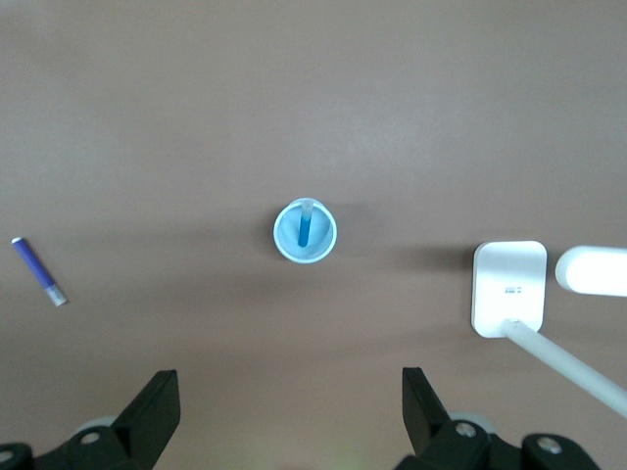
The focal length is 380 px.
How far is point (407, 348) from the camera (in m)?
0.671
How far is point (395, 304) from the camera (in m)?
0.658
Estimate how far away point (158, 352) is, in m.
0.672
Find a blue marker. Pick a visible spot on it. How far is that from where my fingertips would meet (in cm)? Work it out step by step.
Where the fingertips would meet: pixel (290, 374), depth ≈ 16.4 cm
Blue marker: pixel (21, 244), depth ≈ 63.3 cm
Forward = object depth - fingertip depth = 63.3 - 16.4 = 46.9 cm
Right of the fingertips ≈ -48.6 cm
Down from the fingertips ≈ -4.7 cm
Distance = √(forward² + right² + down²) = √(46.9² + (-48.6)² + (-4.7)²) = 67.7 cm
